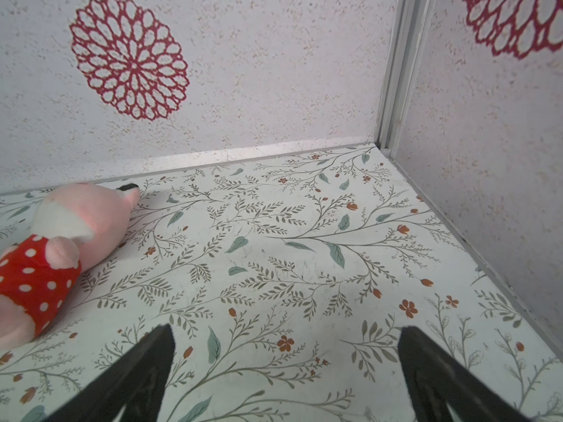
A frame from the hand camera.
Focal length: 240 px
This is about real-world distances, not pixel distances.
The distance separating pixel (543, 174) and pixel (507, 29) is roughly 15 centimetres.
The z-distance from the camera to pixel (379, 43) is 41 centimetres.
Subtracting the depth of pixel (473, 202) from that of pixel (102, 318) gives -6 centimetres.
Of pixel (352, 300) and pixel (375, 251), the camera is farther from pixel (375, 251).
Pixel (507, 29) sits 25 centimetres from the camera.
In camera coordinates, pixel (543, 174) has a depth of 24 centimetres.
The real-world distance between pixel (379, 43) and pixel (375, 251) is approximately 36 centimetres.
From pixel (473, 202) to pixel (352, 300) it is 23 centimetres.
